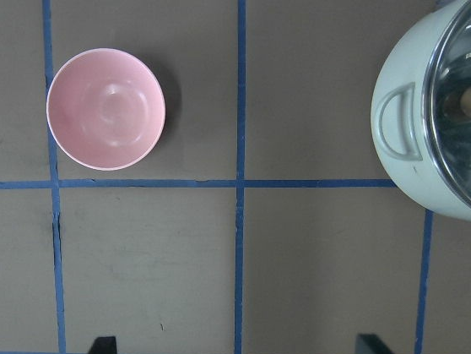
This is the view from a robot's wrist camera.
the pink bowl located at (105, 103) breadth - 13.4 centimeters
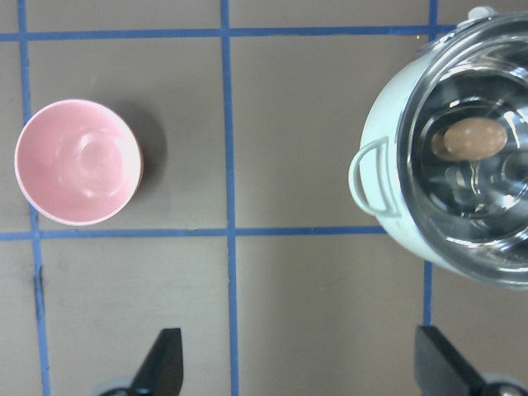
the egg located at (475, 138) breadth - 4.3 centimeters
